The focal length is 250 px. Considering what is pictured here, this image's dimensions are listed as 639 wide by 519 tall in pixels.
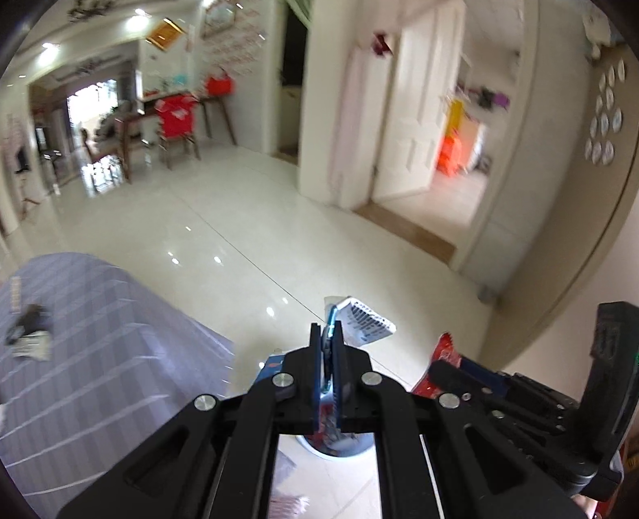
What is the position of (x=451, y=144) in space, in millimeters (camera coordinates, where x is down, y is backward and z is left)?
(-1397, -2486, -1582)

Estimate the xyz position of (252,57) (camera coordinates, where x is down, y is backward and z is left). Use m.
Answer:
(-2.124, -1.932, 0.710)

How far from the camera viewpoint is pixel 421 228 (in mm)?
1656

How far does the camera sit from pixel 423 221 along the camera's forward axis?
1744 millimetres

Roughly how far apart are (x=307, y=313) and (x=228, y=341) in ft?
1.748

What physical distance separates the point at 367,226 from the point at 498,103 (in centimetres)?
342.7

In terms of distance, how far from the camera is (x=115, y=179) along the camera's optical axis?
2.110m

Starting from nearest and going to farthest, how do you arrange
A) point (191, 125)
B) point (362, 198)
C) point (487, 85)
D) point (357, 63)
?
point (357, 63), point (362, 198), point (191, 125), point (487, 85)

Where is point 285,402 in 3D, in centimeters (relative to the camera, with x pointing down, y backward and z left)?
(4.5, -6.9, 1.1)

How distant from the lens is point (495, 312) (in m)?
1.076

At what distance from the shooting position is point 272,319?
1018 mm

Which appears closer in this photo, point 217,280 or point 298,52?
point 217,280

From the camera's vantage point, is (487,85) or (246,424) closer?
(246,424)

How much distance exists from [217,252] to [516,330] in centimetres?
142.8

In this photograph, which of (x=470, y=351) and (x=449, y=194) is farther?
(x=449, y=194)

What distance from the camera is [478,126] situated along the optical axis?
2370 mm

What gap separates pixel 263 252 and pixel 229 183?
3.310 feet

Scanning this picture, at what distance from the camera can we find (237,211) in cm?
163.0

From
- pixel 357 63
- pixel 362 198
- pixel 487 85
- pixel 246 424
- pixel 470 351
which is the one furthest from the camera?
pixel 487 85

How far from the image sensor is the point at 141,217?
5.036 ft

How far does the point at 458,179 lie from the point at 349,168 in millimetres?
1942

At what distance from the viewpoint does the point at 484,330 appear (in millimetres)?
1023

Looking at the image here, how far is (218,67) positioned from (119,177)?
1.842m
